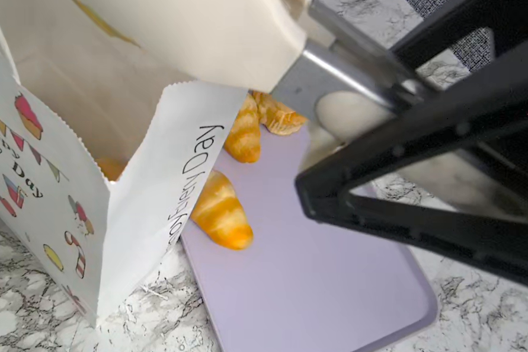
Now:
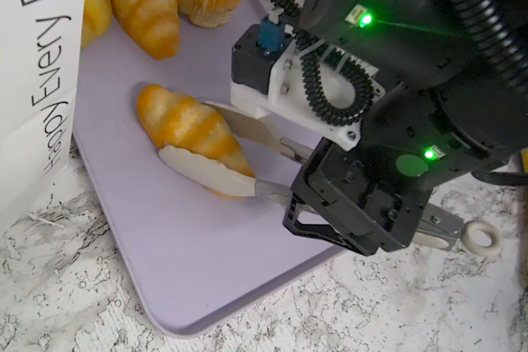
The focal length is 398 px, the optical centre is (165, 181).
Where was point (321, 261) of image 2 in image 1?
[384, 344]
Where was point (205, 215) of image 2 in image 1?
[280, 297]
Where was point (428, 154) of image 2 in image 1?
moved
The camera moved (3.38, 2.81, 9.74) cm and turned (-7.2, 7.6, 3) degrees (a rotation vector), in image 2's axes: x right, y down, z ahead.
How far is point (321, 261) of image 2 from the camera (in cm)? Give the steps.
Match in image 1: (384, 344)
Lens distortion: small, but non-square pixels can throw off triangulation
Depth by eye ≈ 37.2 cm
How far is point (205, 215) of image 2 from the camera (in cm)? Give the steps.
Match in image 1: (280, 297)
Lens distortion: small, but non-square pixels can throw off triangulation
Depth by eye ≈ 35.8 cm
